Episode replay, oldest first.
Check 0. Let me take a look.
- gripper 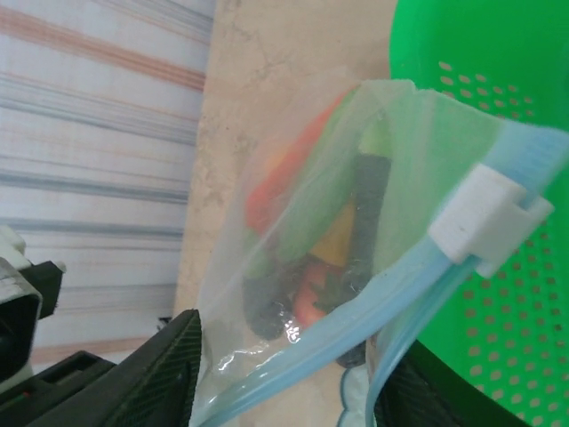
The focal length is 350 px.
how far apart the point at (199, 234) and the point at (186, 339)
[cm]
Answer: Approx. 50.0 centimeters
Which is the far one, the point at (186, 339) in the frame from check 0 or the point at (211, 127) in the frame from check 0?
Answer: The point at (211, 127) in the frame from check 0
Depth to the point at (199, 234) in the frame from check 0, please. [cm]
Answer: Approx. 57.0 centimeters
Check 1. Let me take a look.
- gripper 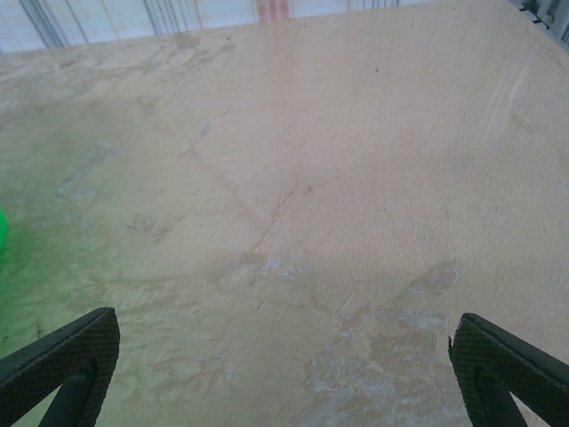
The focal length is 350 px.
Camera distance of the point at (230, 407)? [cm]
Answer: Approx. 14.3 centimeters
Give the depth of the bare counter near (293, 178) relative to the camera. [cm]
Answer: Approx. 22.3 centimeters
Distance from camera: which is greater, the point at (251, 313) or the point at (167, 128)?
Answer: The point at (167, 128)
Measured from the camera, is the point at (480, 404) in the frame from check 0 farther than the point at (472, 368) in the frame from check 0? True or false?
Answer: False
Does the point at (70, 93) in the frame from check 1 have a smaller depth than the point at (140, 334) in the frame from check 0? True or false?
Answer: True
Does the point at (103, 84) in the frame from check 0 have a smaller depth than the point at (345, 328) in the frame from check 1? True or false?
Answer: False
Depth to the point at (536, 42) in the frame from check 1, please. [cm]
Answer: Approx. 30.0 centimeters
